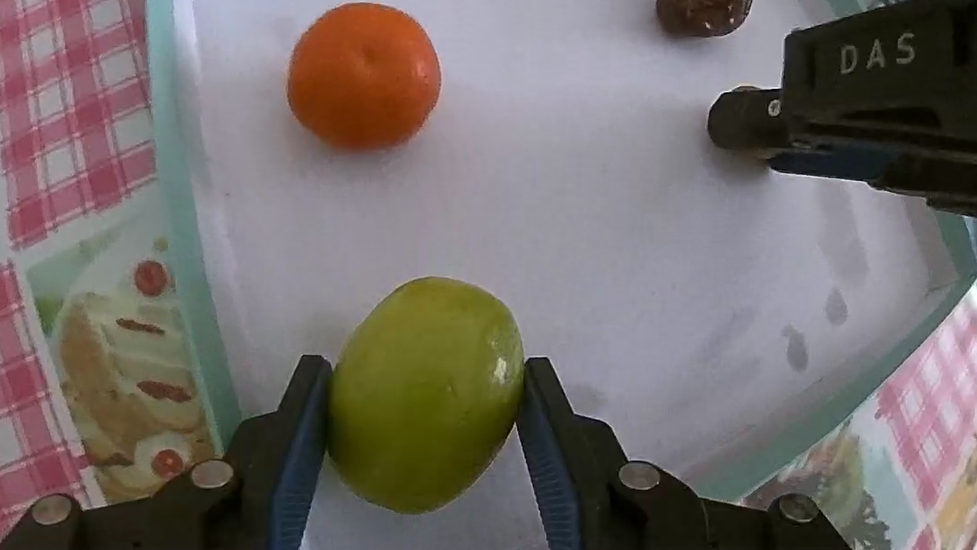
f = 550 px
the tiny orange fruit at (366, 77) breadth: 3.8 cm
the green pear-like fruit at (426, 388) depth from viewpoint: 9.9 cm
point-to-point distance the dark brown fruit at (704, 0)–the tiny orange fruit at (366, 77): 13.2 cm
grip width for the green pear-like fruit at (426, 388): 3.7 cm
camera-to-dark brown fruit at (704, 0) distance: 16.8 cm
the tiny orange fruit at (366, 77) camera range: 12.6 cm
